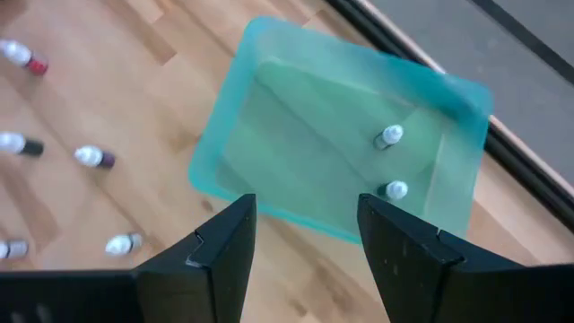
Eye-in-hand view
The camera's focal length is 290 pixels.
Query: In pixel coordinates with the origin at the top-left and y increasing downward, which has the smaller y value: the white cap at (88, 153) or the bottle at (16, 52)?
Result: the bottle
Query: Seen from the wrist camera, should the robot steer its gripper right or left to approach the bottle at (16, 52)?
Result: left
